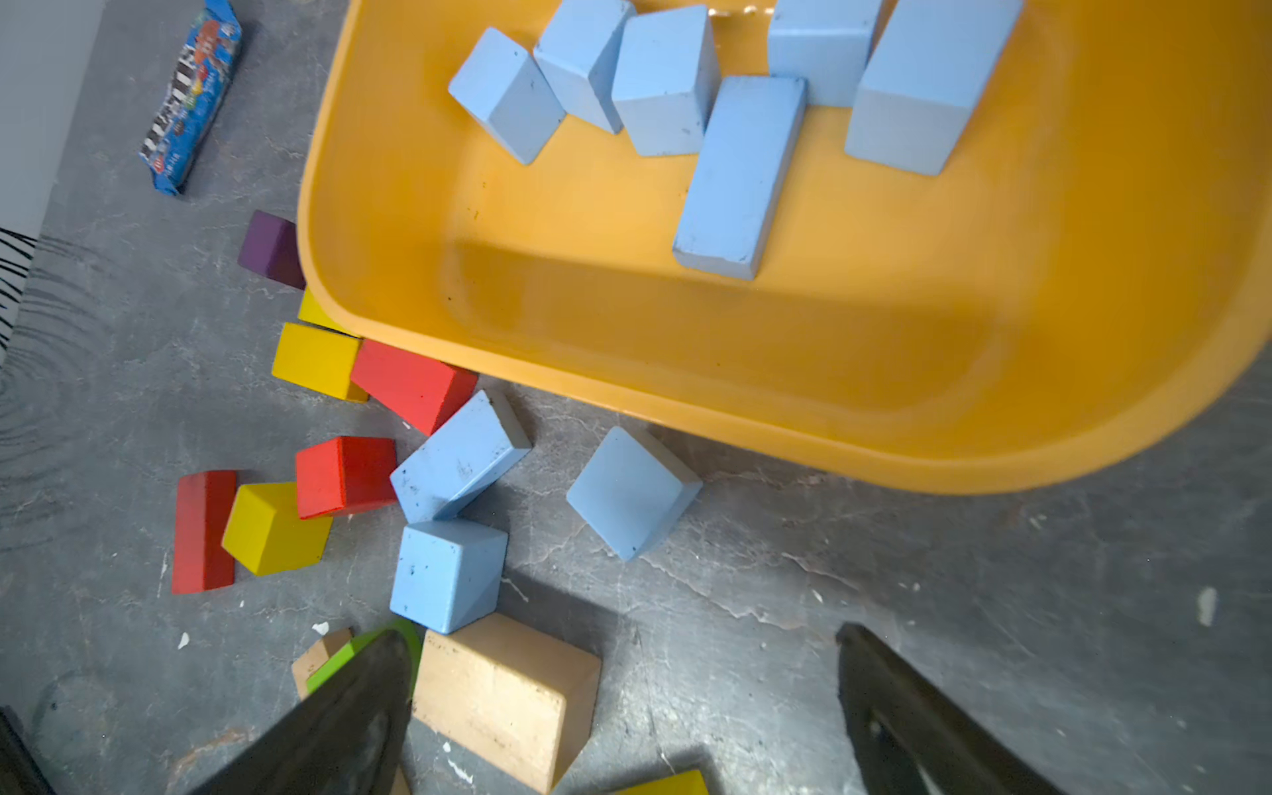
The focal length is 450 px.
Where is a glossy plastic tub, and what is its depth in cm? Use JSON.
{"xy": [982, 326], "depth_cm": 13.2}
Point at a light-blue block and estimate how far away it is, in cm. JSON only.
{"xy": [943, 42], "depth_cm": 11.9}
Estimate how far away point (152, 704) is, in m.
0.264
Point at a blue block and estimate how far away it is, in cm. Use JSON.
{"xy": [633, 489], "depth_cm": 13.9}
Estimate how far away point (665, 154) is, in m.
0.177
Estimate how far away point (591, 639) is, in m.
0.170
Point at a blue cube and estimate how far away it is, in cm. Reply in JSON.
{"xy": [668, 64], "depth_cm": 14.7}
